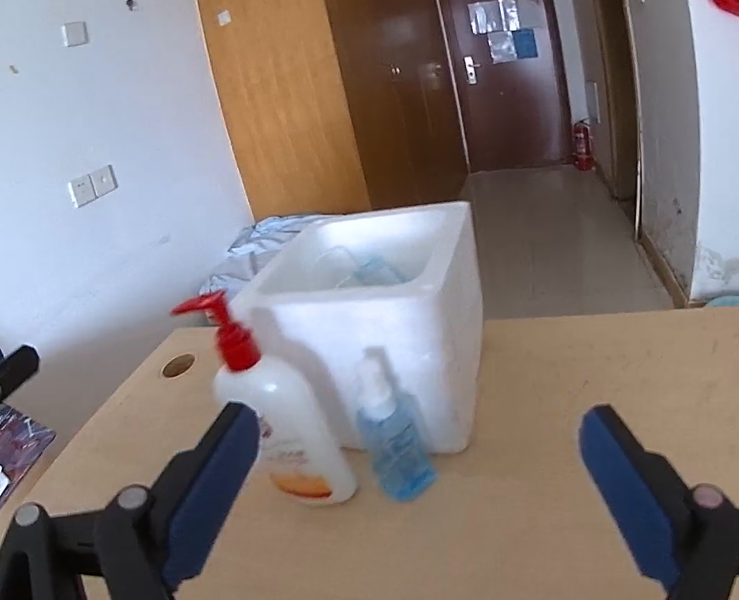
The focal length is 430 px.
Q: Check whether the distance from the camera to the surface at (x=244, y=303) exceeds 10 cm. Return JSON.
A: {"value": true}
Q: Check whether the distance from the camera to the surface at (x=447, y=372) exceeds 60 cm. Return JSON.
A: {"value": false}
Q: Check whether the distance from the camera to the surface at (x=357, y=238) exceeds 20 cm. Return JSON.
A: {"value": true}
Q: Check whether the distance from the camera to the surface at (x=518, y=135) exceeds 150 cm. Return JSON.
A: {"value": true}
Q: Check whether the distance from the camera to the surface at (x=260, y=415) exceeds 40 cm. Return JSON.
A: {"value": false}
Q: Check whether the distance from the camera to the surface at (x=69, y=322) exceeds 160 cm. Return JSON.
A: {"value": false}
